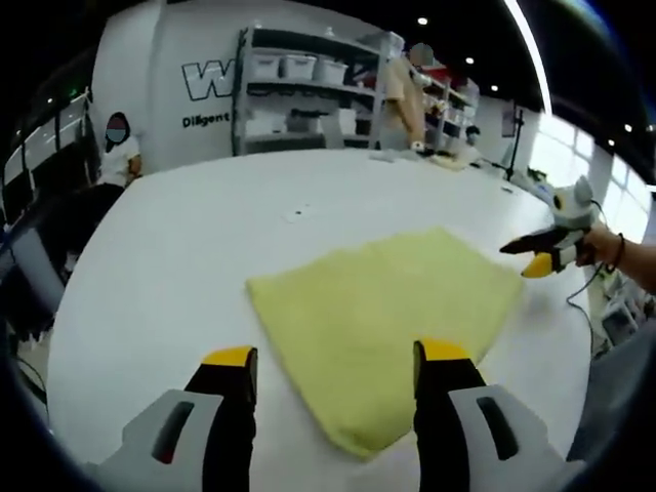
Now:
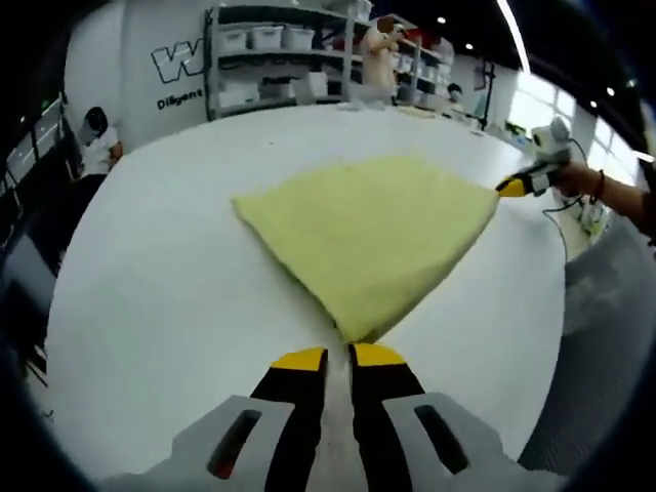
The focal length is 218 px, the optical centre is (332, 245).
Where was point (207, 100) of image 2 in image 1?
[233, 126]
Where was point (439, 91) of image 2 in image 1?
[463, 134]
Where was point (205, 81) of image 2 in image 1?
[233, 105]
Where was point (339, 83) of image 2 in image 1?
[368, 122]
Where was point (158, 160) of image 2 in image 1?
[167, 203]
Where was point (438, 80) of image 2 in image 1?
[463, 123]
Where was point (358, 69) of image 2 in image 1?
[387, 108]
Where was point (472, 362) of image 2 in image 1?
out of view
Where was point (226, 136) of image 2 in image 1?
[245, 186]
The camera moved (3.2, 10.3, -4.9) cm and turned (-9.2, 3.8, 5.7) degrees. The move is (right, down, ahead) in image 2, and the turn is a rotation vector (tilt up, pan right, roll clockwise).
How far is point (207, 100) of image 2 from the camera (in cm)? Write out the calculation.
Match in image 1: (233, 126)
Lens distortion: too large to triangulate
Depth by eye: about 172.2 cm
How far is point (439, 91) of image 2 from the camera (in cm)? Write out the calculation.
Match in image 1: (463, 134)
Lens distortion: too large to triangulate
Depth by eye: about 334.8 cm
